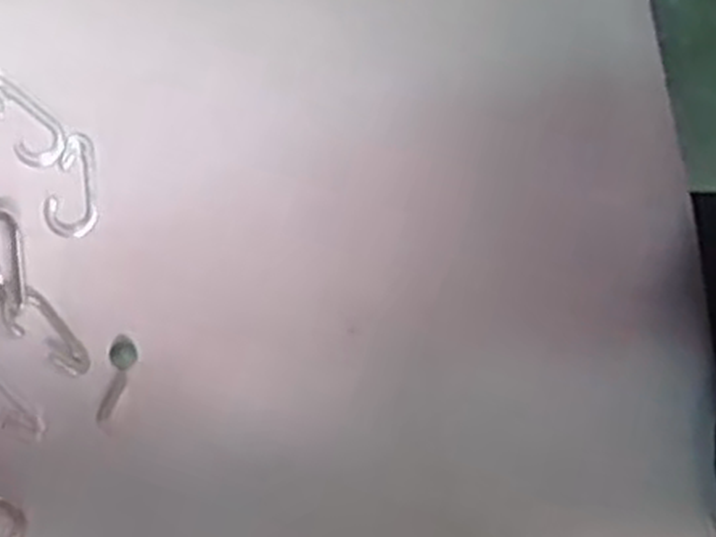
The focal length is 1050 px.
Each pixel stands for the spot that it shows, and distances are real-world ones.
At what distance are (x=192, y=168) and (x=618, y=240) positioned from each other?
0.151 m

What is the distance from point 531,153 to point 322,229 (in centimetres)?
7.8

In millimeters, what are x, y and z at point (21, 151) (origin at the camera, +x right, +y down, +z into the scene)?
(-120, -42, 362)

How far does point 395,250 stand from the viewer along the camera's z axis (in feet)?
1.242

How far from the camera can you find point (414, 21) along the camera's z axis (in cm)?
38.9

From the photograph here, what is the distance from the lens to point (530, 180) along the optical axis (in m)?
0.381

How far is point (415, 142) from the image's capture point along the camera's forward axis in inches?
15.00

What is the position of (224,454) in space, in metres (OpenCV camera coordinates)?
(-0.046, 0.063, 0.358)

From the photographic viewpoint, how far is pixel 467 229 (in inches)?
14.97

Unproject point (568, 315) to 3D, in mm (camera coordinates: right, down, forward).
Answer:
(72, 16, 380)

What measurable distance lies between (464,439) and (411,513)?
0.031 meters

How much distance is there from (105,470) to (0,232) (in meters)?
0.091

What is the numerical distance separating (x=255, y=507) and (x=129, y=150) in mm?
132

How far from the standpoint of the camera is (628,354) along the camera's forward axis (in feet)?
1.246

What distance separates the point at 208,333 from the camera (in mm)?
364

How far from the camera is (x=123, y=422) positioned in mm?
351

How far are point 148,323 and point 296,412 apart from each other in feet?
0.196

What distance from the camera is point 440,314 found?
378 mm
